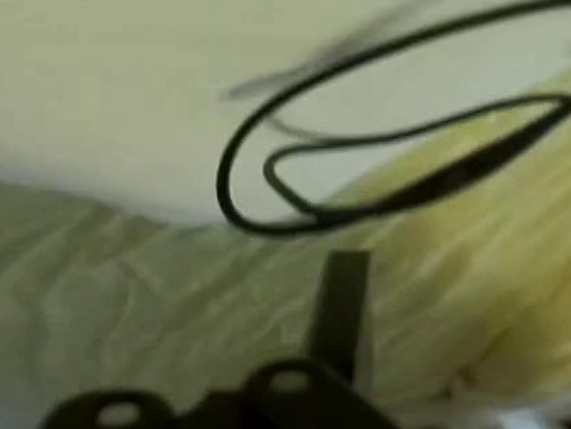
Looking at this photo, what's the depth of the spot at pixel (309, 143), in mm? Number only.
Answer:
458
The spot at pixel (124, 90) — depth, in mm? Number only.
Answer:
399
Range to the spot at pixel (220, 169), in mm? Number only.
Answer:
469
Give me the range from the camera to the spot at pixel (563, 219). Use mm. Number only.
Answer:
946
